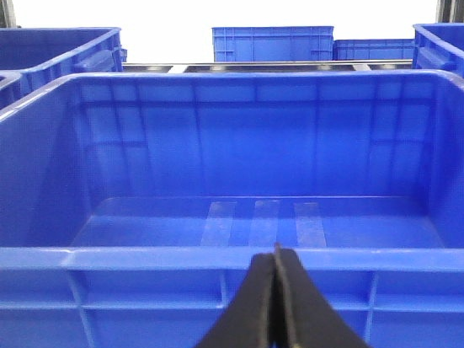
Q1. Would you say the blue bin at (253, 170) is left or right of the gripper? Reply in plain English.
A1. Confirmed: left.

Q2. How far in front of the tool tip does the blue bin at (253, 170) sit along the gripper's axis, ignoring sideways offset in millimetres? Roughly is fine. Reply in plain English.
A2. 360 millimetres ahead.

